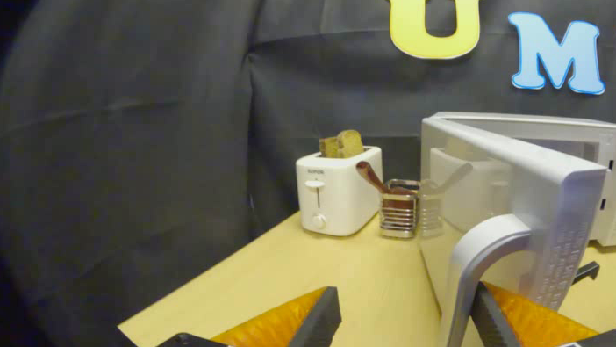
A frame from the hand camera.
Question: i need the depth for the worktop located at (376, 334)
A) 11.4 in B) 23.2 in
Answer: A) 11.4 in

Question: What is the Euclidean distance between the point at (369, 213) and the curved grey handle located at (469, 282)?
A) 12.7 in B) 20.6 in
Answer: B) 20.6 in

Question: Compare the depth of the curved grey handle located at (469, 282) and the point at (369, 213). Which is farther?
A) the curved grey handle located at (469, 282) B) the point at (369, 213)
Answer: B) the point at (369, 213)

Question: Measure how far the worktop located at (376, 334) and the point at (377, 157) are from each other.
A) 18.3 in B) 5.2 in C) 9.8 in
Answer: A) 18.3 in

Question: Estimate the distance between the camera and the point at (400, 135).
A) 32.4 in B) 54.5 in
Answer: A) 32.4 in

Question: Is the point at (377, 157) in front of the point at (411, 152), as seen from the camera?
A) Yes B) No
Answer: A) Yes

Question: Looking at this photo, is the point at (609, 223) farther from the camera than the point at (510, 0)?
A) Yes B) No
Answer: B) No

